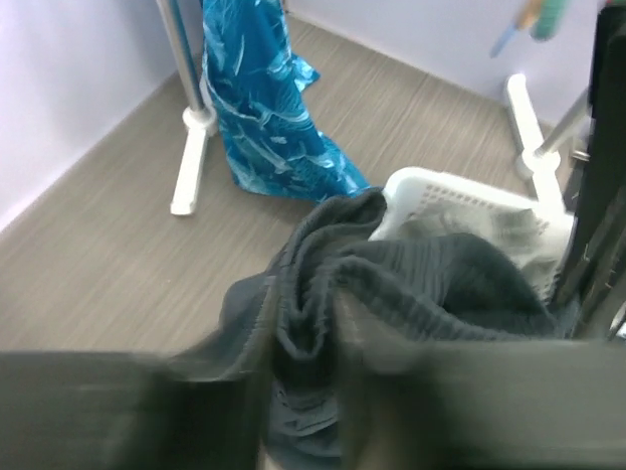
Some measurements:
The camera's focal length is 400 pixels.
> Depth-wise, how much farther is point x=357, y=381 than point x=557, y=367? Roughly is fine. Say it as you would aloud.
Four centimetres.
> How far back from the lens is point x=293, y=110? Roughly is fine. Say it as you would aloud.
Thirty-five centimetres.
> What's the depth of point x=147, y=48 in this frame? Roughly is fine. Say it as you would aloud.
Sixty-seven centimetres.
